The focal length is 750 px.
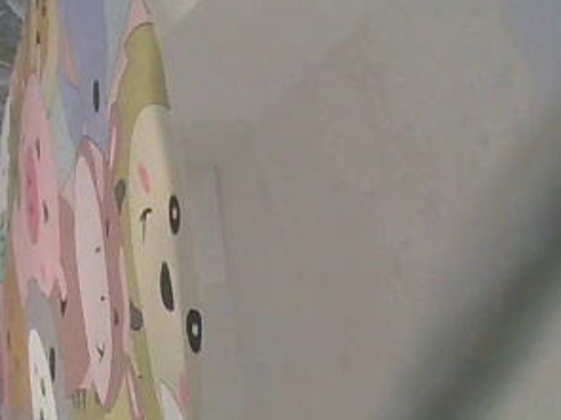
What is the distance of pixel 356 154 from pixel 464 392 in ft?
0.233

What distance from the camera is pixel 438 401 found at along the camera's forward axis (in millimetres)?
199

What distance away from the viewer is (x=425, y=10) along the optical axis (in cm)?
20.8

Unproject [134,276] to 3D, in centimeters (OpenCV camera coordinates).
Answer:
(-1.7, 0.8, 8.5)

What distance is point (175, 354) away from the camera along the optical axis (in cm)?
7.3

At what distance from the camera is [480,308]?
0.653ft

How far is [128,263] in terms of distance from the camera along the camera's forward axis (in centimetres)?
8.6

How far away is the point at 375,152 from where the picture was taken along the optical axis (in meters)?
0.211

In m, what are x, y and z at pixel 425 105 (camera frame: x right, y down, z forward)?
(0.040, -0.029, 0.209)

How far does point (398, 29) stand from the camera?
0.210m

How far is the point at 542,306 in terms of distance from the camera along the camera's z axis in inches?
7.69

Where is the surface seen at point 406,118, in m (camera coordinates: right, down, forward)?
(0.035, -0.025, 0.210)

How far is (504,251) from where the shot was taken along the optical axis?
19.9 centimetres
